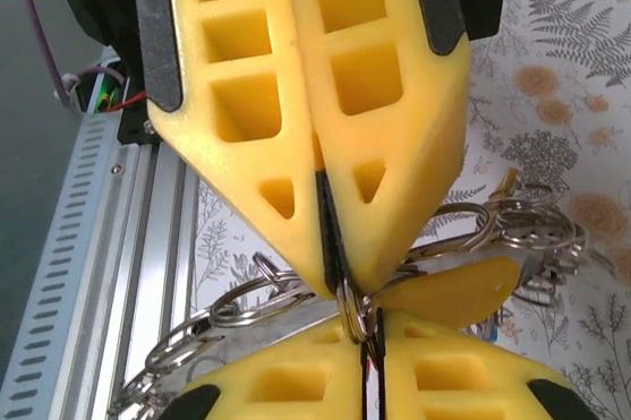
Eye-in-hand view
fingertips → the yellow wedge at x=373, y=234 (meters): 0.039
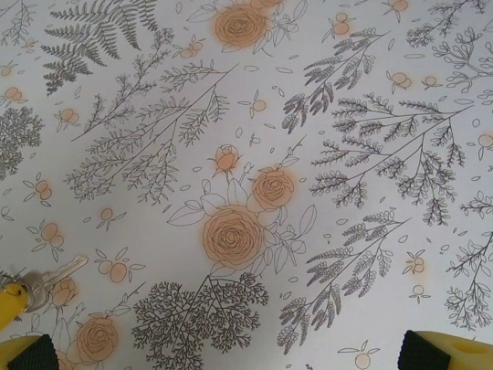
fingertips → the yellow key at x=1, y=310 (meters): 0.200
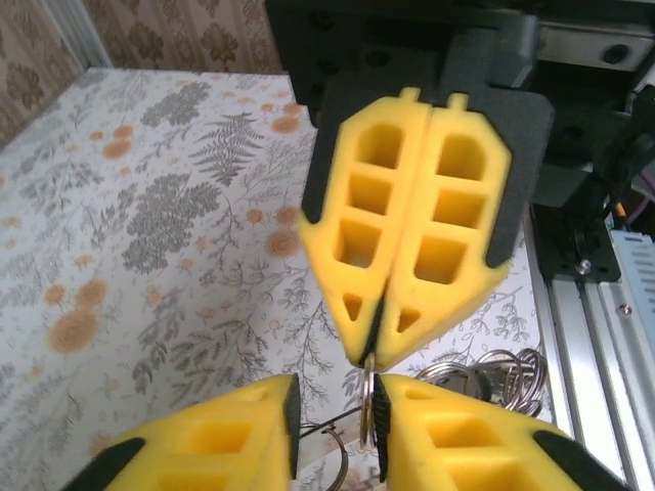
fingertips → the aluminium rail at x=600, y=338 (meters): 0.352
